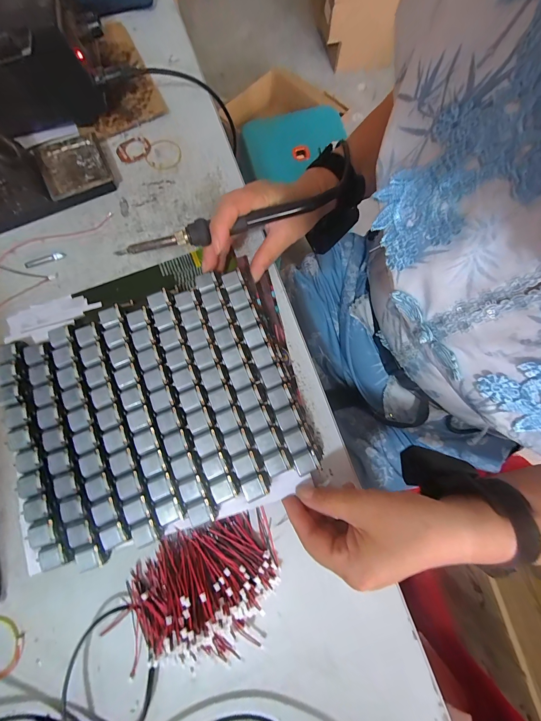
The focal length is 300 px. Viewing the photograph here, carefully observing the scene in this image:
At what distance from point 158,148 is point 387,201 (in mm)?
297

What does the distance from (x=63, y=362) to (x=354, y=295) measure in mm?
345

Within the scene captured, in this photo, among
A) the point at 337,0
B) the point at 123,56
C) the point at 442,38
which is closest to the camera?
the point at 442,38

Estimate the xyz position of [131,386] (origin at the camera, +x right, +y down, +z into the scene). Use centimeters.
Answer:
(-12.2, 2.3, 26.0)

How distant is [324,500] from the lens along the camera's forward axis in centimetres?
23.2

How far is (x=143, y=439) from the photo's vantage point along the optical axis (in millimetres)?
251

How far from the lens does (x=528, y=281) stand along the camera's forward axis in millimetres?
167

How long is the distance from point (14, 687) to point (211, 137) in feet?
1.843

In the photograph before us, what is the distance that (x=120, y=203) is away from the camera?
335 millimetres

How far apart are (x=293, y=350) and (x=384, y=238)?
13.5 cm

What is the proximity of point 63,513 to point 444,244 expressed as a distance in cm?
34.2

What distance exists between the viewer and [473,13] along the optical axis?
149 millimetres

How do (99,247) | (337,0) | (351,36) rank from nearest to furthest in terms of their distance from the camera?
(99,247), (337,0), (351,36)

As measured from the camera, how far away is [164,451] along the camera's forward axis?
0.822ft

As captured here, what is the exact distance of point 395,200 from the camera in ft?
0.664

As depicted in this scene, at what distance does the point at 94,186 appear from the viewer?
12.78 inches

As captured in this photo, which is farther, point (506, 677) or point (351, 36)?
point (351, 36)

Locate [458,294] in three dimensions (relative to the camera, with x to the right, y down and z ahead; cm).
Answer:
(11.5, -4.1, 18.2)

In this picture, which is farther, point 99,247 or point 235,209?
point 99,247

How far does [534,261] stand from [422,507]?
16.7cm

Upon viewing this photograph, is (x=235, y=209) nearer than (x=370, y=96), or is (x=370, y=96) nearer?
(x=235, y=209)

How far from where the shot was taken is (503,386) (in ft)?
0.589

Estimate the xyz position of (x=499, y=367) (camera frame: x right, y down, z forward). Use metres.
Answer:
(0.138, 0.004, 0.179)
